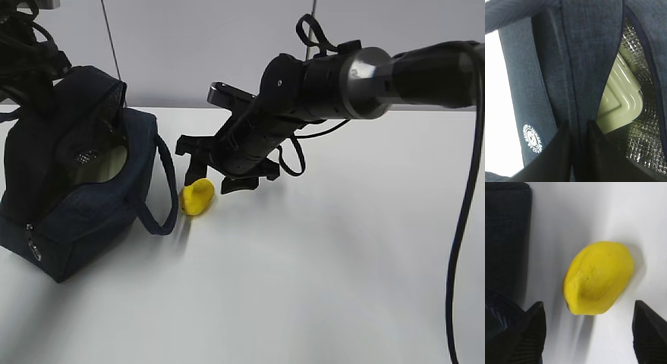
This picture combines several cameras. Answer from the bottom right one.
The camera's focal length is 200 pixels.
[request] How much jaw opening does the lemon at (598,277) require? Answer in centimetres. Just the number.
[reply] 6.5
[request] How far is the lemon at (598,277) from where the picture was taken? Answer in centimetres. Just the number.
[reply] 14.1
